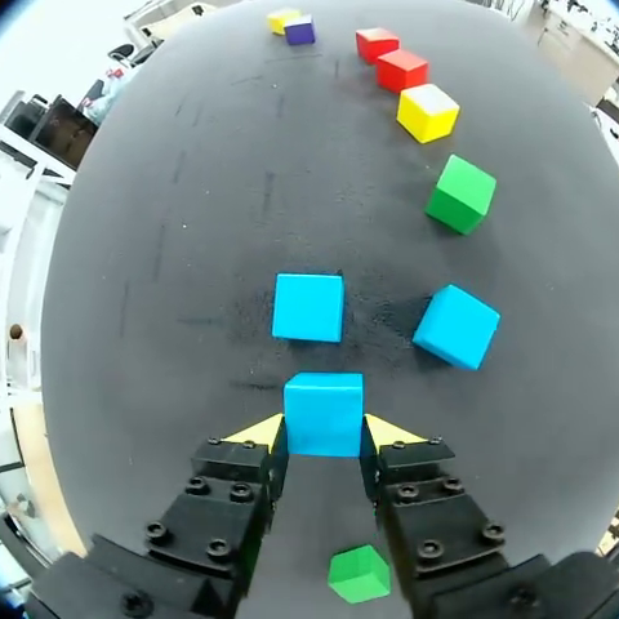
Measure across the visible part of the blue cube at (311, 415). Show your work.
True size ≈ 3.0 cm
Edge pixels: (284, 415), (363, 415)
Apparent size = 363 − 284 = 79 px
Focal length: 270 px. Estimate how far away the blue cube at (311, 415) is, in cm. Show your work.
Distance = focal length × true size ÷ apparent size = 270 × 3.0 ÷ 79 = 10.3 cm
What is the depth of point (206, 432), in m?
0.157
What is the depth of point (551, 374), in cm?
13.0
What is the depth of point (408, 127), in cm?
15.5
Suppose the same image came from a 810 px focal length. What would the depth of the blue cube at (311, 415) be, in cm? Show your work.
Distance = focal length × true size ÷ apparent size = 810 × 3.0 ÷ 79 = 30.8 cm
